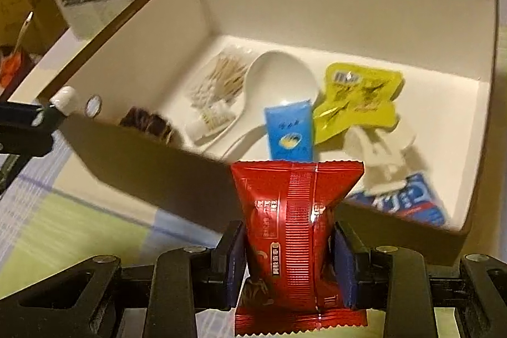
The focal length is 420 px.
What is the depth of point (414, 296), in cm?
7.3
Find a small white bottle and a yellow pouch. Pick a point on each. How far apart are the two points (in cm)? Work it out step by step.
Small white bottle: at (214, 117), depth ≈ 39.8 cm
Yellow pouch: at (359, 95), depth ≈ 38.3 cm
Gap in the image plane ≈ 14.0 cm
Depth gap = 39.8 - 38.3 = 1.5 cm
Total distance = √(gap in the image plane² + depth gap²) = √(14.0² + 1.5²) = 14.1 cm
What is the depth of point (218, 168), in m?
0.240
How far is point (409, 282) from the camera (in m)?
0.079
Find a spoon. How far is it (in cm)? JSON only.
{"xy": [276, 77], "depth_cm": 41.0}
